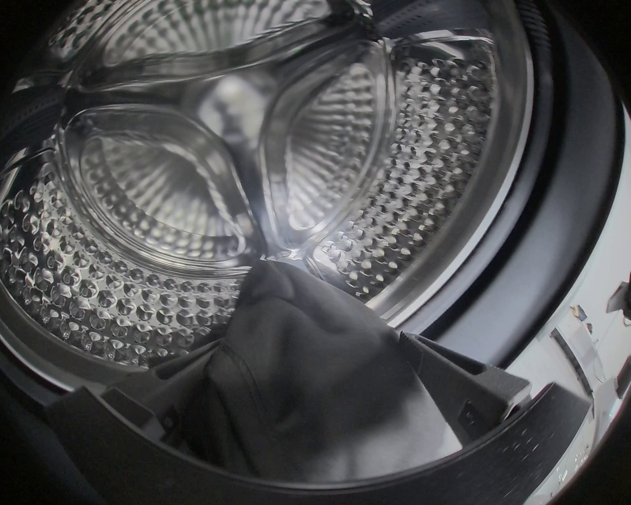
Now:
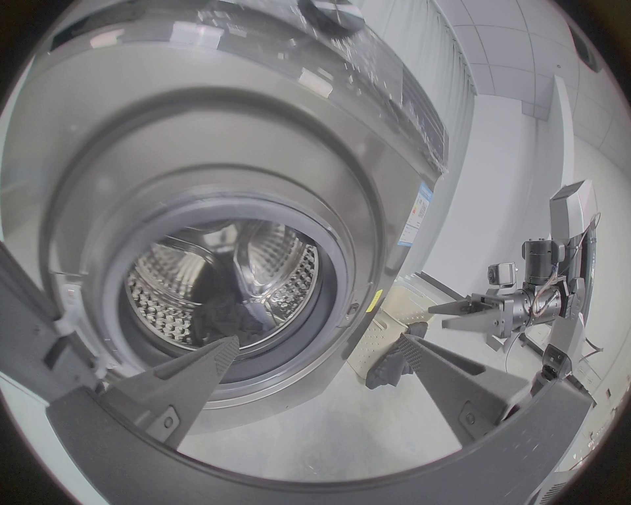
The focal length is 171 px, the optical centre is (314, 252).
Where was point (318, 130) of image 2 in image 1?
out of view
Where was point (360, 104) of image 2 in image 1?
out of view
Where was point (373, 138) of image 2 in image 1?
out of view
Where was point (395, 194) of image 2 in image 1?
out of view
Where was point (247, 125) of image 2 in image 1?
out of view
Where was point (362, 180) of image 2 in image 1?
out of view
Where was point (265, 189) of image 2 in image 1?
out of view
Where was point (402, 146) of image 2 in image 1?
out of view
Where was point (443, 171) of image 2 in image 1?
out of view
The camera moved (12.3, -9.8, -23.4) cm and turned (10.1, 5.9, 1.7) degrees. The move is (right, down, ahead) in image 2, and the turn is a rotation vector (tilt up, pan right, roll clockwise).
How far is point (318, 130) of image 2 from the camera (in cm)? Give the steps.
Same point in image 1: out of view, so can't triangulate
Estimated depth ≈ 12.3 cm
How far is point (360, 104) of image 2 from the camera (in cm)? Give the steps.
Same point in image 1: out of view, so can't triangulate
Estimated depth ≈ 12.2 cm
